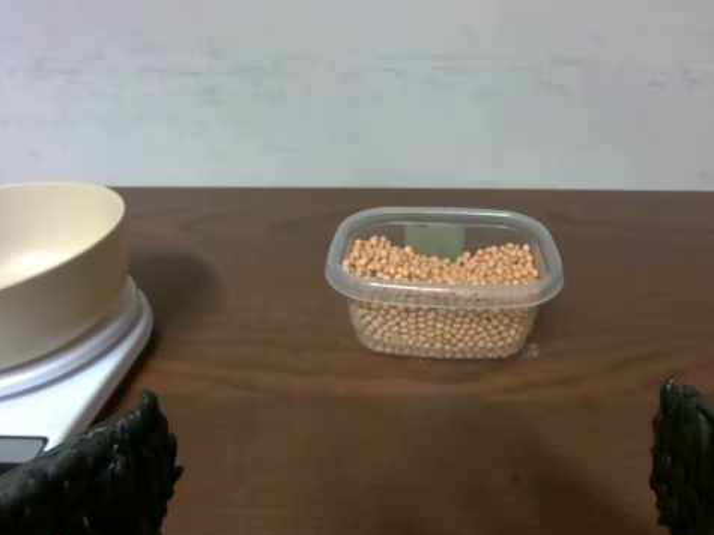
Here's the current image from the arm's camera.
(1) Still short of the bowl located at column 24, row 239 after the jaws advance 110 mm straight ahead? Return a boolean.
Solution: true
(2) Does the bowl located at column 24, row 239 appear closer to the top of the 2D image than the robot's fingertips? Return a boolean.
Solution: true
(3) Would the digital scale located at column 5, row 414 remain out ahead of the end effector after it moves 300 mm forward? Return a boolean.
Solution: false
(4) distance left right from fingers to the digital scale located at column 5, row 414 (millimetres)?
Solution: 231 left
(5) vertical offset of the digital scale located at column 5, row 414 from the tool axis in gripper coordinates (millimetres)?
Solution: 121 down
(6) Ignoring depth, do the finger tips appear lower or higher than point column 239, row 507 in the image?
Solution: higher
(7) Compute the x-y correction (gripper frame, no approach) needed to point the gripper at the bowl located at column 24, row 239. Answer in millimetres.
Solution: 290 left; 62 down
